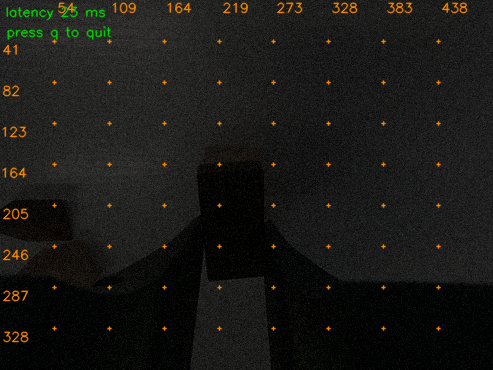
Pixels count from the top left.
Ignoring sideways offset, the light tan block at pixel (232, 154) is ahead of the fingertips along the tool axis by 3.6cm.
